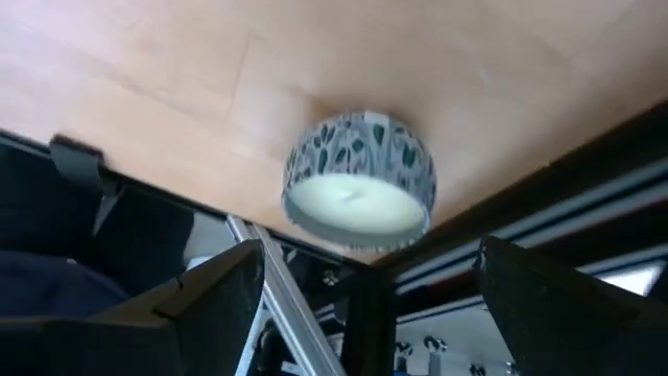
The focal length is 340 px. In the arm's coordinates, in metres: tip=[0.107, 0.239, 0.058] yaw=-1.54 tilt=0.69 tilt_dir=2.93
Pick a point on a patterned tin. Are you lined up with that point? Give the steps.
Patterned tin: pixel (357, 188)
Spot straight below the gripper: (377, 190)
Offset right in the image ≈ -0.007 m
Offset up in the image ≈ -0.002 m
Image right, in the arm's axes = (cos(yaw), sin(yaw)) = (cos(-1.54), sin(-1.54)) = (0.031, -1.000)
Image up, in the arm's axes = (-sin(yaw), cos(yaw)) = (1.000, 0.031)
Move = offset right × image right + offset up × image up = -0.007 × (0.031, -1.000) + (-0.002) × (1.000, 0.031) = (-0.002, 0.007) m
Target = tip + move = (0.107, 0.239) + (-0.002, 0.007) = (0.105, 0.246) m
Length of the move = √((-0.002)² + 0.007²) = 0.007 m
Lined up (within 0.02 m)? 0.007 < 0.02, so yes
